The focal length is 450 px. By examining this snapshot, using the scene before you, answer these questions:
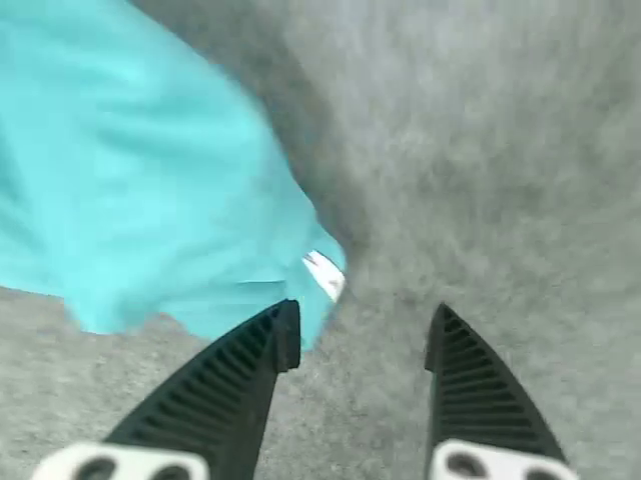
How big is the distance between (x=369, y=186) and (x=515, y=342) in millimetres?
105

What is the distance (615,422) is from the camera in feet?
0.771

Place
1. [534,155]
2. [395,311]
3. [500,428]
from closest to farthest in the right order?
[500,428] < [534,155] < [395,311]

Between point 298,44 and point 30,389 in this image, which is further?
point 30,389

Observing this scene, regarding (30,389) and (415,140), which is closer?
(415,140)

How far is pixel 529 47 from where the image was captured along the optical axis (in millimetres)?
170

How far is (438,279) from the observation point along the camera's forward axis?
20.2cm

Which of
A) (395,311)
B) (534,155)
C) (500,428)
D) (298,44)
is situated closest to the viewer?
(500,428)

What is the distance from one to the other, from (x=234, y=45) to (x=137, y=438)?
0.444 ft

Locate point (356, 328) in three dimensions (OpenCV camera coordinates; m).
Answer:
(0.012, 0.041, 0.208)

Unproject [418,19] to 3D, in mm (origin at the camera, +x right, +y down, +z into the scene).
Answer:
(32, -80, 164)

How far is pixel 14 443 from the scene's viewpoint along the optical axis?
0.215 meters

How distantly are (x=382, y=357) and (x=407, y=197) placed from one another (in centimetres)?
7.8

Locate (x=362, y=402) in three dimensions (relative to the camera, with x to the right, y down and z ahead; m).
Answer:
(0.016, 0.079, 0.221)

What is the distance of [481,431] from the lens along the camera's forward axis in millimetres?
82

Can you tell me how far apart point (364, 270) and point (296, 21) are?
0.102 m

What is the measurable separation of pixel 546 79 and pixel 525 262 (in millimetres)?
77

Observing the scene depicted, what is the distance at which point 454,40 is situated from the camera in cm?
16.8

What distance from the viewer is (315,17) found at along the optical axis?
162mm

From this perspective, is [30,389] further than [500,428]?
Yes

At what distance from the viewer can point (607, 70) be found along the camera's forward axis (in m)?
0.175

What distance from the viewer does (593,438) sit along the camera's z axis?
0.778ft

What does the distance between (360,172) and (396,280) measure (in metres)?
0.052
